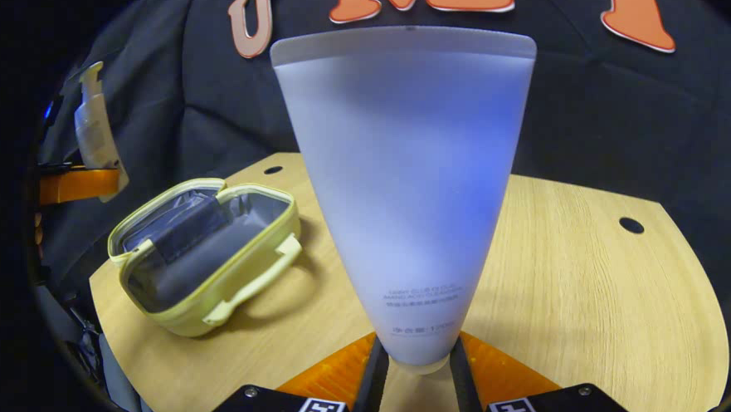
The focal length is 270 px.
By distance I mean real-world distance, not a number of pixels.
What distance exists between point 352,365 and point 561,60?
0.485 m

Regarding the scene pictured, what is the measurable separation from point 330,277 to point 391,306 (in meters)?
0.230

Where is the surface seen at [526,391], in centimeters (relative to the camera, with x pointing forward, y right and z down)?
(6.0, 5.4, 7.7)

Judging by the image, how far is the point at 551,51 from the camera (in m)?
0.266

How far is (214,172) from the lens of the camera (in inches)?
31.40

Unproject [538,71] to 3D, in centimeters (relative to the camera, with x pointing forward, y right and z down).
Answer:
(30.3, 25.5, -25.2)

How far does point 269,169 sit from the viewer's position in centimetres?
66.0

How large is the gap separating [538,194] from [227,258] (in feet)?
1.690

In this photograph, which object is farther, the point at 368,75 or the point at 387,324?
the point at 387,324

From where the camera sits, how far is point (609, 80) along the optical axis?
23.5cm

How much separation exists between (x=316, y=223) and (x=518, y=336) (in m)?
0.324

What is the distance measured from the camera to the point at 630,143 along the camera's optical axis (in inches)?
10.76

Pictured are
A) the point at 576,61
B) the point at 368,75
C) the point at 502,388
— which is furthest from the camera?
the point at 576,61

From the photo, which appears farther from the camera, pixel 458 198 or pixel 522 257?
pixel 522 257

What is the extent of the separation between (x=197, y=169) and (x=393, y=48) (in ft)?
3.101

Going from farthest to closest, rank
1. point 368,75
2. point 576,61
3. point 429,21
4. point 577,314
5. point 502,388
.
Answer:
point 429,21, point 576,61, point 577,314, point 502,388, point 368,75

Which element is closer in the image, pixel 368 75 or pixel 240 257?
pixel 368 75

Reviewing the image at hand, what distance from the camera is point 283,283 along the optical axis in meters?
0.298

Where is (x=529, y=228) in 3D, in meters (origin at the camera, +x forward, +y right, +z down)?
(0.325, 0.231, 0.033)

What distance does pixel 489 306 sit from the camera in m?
0.229

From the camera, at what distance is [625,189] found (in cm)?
33.4

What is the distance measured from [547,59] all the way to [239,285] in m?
0.537

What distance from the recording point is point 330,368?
10.1 cm
